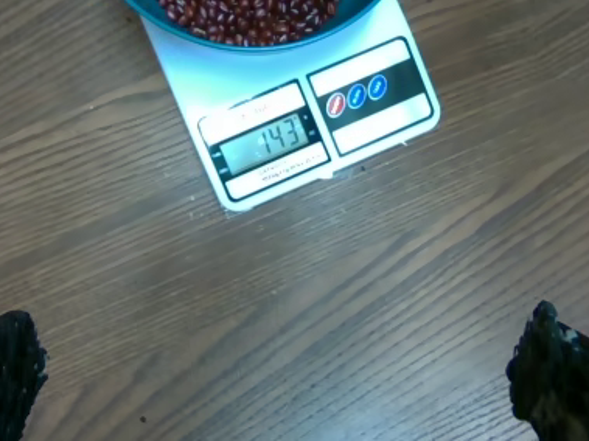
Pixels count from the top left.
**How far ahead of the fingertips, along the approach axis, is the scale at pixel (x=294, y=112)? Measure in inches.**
8.9 in in the pointing direction.

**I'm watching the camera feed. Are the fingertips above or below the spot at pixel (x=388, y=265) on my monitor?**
In the picture, the fingertips are below the spot at pixel (x=388, y=265).

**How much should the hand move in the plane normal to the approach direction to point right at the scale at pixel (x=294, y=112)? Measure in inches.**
Go 0.2 in right and 1.5 in down.

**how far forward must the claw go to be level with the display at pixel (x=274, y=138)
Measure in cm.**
I'd say 21.9 cm.

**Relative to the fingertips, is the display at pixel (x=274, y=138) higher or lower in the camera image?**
In the camera image, the display at pixel (x=274, y=138) appears higher than the fingertips.

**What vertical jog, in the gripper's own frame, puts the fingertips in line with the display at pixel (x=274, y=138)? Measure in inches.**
You'd move 2.1 in down.

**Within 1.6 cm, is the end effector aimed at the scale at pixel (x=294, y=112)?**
no

